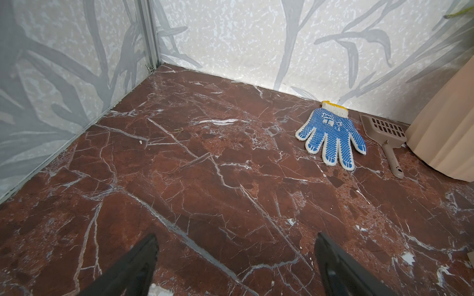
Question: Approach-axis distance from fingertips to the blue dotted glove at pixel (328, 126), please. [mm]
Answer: 319 mm

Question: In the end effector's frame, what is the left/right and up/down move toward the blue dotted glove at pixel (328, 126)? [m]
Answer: right 0.230 m and down 0.052 m

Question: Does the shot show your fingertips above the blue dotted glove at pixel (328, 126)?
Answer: no

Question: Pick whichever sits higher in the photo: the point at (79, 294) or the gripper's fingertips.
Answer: the gripper's fingertips

